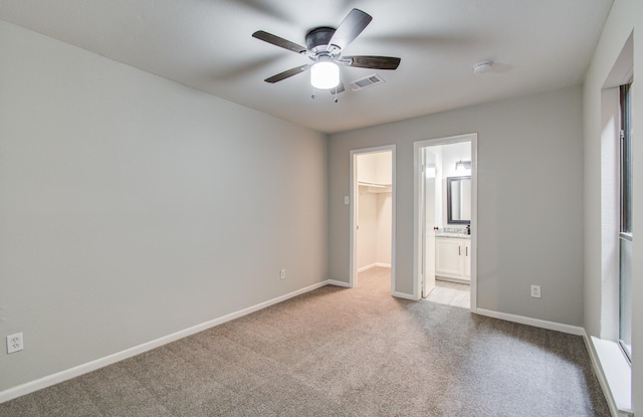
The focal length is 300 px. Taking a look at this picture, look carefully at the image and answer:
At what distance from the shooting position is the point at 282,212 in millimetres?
4094

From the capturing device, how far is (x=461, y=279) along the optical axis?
4.93m

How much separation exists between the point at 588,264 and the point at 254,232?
11.2 feet

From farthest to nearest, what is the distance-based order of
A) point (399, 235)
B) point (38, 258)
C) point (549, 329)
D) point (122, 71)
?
point (399, 235)
point (549, 329)
point (122, 71)
point (38, 258)

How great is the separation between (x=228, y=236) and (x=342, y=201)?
2036mm

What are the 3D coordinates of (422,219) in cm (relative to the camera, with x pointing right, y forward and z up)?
(138, 407, -15)

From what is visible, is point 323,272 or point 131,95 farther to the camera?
point 323,272

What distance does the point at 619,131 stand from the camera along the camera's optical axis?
2158 millimetres

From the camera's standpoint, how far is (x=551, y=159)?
3.09 meters

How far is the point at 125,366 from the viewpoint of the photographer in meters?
2.40

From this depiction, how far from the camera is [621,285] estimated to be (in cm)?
215

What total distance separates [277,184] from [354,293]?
6.34 ft

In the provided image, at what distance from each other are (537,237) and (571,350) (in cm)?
109

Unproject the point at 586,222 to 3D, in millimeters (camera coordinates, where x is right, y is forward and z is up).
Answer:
(2492, 2807, -132)

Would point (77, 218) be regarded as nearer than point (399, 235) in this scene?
Yes

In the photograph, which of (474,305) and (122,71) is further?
(474,305)

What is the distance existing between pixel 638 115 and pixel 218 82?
3.01 m

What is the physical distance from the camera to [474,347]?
272 cm

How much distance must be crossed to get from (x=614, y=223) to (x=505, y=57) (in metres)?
1.50

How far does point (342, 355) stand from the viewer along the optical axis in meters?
2.58

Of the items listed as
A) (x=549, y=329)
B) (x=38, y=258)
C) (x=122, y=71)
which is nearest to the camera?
(x=38, y=258)

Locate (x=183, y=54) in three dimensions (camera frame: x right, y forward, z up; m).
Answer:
(-1.10, 2.38, 1.23)

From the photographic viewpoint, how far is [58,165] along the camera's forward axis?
7.21 ft
